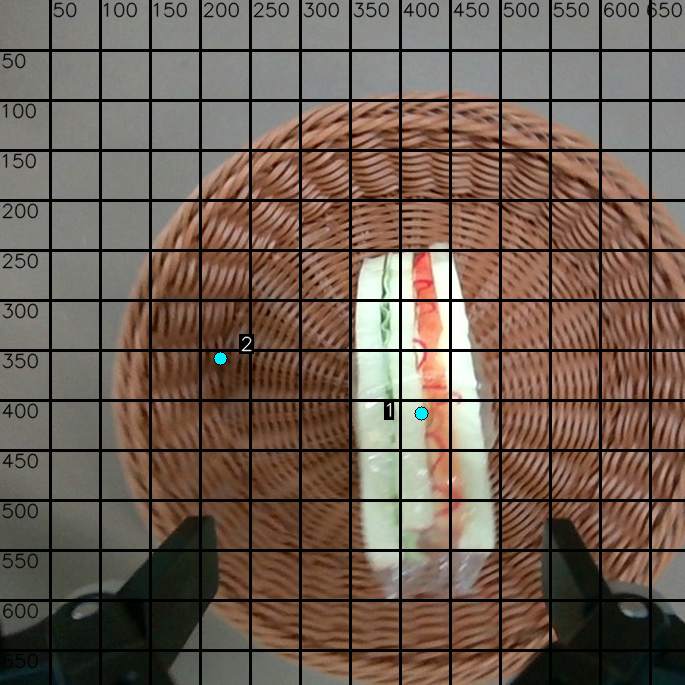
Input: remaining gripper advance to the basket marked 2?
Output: I'd say 5.7 inches.
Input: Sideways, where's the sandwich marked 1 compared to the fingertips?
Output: About 0.4 inches right.
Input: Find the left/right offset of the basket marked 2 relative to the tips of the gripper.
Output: 3.9 inches left, more or less.
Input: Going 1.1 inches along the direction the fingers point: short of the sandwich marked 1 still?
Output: Yes.
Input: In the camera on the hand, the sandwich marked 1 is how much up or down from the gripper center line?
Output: Jog 0.7 inches up.
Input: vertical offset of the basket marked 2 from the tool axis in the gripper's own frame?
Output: Shift 1.0 inches up to line up.
